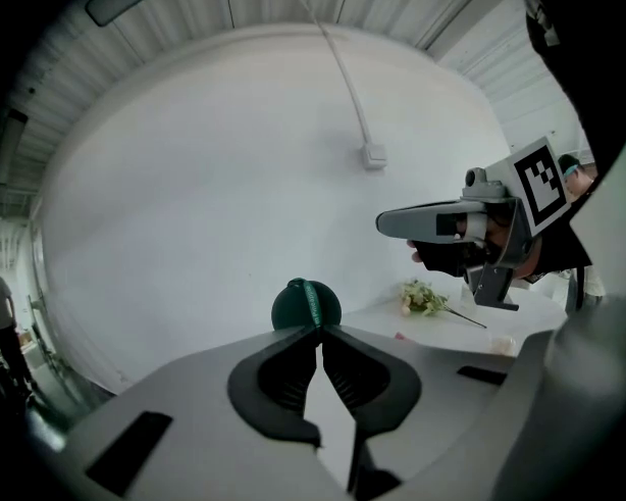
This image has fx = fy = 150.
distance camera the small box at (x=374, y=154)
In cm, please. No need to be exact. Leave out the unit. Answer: 49
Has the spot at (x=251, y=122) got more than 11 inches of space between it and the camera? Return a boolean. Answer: True
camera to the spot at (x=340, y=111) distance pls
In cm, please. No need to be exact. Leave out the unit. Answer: 50
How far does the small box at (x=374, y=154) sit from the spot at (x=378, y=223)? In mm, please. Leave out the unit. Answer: 490
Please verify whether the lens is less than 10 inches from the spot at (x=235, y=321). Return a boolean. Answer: False
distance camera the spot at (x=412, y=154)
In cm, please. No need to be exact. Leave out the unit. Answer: 55
